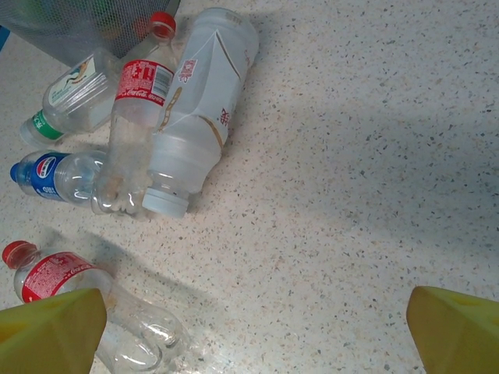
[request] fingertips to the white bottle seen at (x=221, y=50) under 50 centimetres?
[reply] yep
